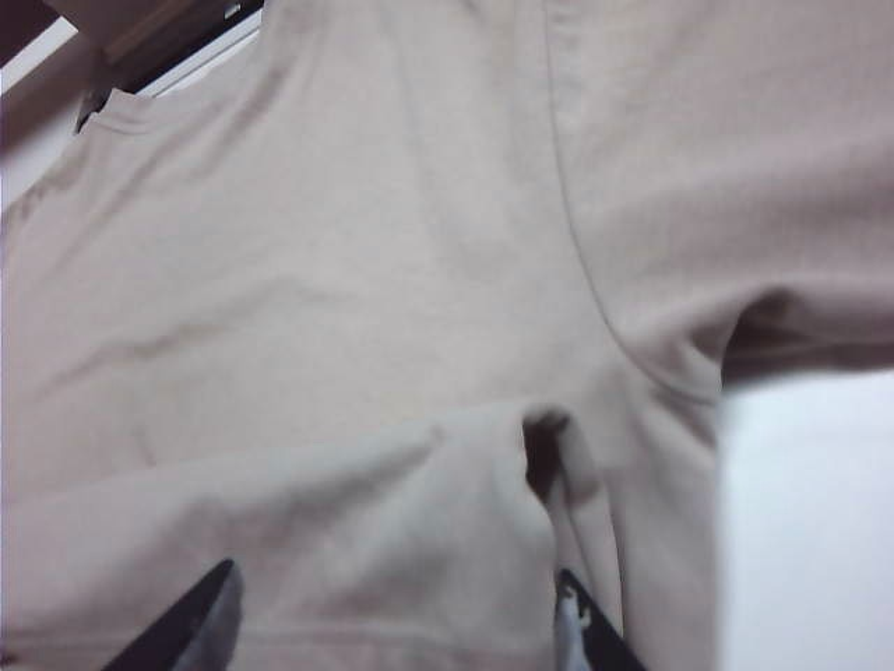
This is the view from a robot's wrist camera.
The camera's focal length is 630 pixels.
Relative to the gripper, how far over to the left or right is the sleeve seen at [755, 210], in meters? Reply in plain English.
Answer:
The lateral move that lines the hand up with the sleeve seen at [755, 210] is 0.090 meters right.
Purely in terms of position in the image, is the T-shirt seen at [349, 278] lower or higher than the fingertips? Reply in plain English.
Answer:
In the image, the T-shirt seen at [349, 278] appears higher than the fingertips.
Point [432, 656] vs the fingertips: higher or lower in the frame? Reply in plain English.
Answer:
In the frame, point [432, 656] appears lower than the fingertips.
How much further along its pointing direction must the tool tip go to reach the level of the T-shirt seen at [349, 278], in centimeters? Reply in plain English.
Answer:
Ignoring sideways offset, the T-shirt seen at [349, 278] is ahead of the fingertips along the gripper's axis by 16.9 centimeters.
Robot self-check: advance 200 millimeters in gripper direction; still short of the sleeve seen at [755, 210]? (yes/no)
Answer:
No.
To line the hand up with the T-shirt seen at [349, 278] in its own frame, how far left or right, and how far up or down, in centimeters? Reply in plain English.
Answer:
The in-plane displacement from the gripper axis to the T-shirt seen at [349, 278] amounts to 3.8 centimeters left and 3.4 centimeters down.
